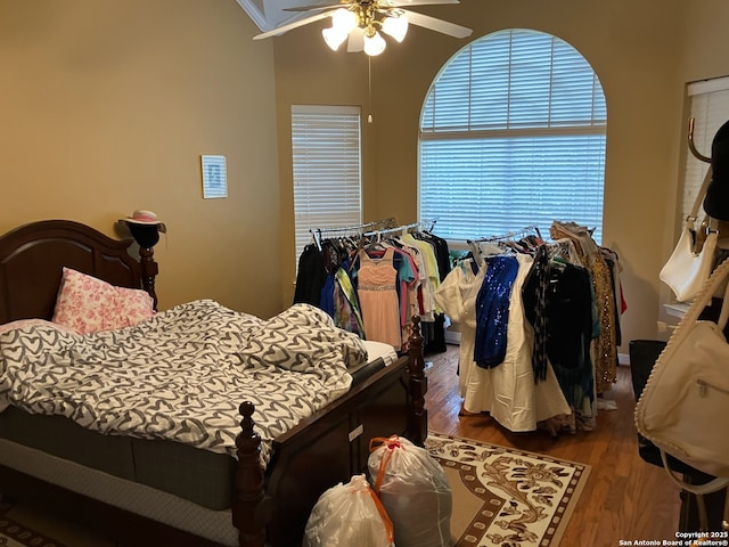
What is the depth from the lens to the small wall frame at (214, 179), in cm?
451.2
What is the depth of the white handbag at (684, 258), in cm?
141.2
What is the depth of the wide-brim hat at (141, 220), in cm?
379.5
